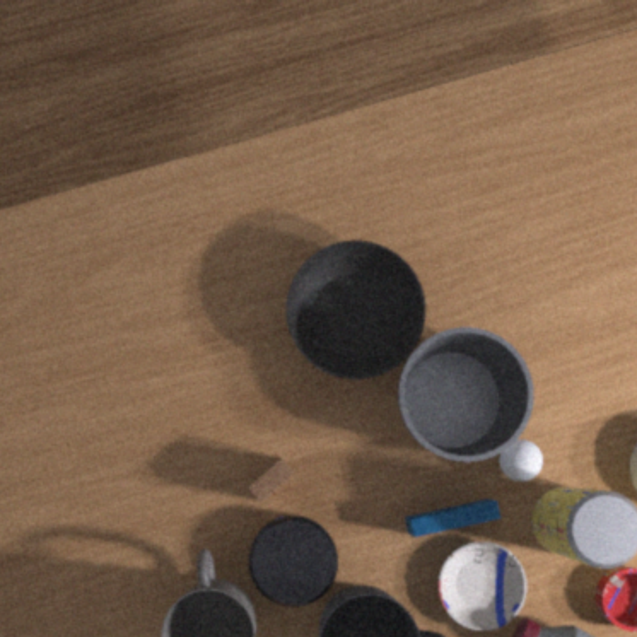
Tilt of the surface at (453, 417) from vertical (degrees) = 90
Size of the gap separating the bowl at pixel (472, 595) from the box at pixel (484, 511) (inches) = 0.8
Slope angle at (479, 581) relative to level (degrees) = 0
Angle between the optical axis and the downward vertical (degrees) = 9
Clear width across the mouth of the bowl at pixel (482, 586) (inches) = 3.1
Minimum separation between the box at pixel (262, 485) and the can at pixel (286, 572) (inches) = 0.8
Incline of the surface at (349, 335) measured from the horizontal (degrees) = 0
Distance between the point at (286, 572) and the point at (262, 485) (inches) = 3.4
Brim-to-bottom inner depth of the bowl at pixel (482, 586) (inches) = 0.7
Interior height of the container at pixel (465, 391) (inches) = 3.1
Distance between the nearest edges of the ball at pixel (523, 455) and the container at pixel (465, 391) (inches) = 0.5
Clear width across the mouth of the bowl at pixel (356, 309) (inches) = 5.0
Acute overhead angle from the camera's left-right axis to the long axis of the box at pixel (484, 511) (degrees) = 12
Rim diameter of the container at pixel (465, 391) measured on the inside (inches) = 4.4
